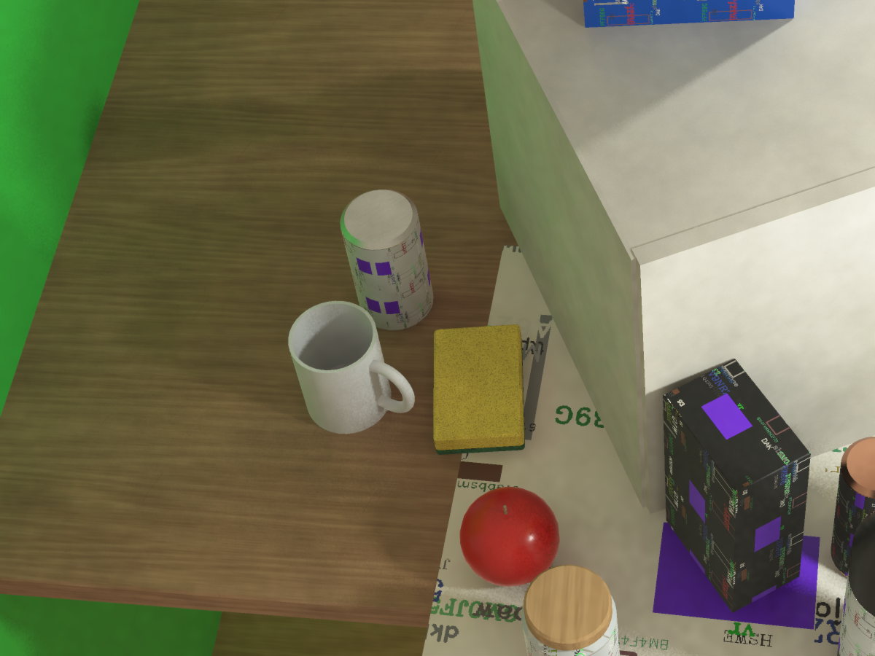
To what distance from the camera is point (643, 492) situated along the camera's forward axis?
1474 mm

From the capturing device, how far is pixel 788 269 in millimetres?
1288

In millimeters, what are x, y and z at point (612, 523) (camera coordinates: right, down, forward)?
(141, 158, 1488)

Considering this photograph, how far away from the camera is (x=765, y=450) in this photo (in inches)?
51.24

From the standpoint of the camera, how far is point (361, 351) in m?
1.59

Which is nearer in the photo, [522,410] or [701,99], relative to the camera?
[701,99]

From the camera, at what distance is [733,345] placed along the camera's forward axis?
1339mm

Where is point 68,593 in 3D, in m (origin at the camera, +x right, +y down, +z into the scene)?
(-0.306, 0.220, 1.527)

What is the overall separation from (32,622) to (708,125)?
820 millimetres

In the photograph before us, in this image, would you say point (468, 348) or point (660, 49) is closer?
point (660, 49)

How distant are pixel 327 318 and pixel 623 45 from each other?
365 mm

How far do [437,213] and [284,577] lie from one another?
0.39 m

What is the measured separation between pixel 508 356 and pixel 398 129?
31.2 cm

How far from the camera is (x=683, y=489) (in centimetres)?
139.9

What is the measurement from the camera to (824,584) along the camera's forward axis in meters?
1.44

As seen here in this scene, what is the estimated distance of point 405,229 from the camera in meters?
1.54

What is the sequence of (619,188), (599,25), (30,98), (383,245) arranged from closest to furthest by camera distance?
(619,188)
(599,25)
(383,245)
(30,98)
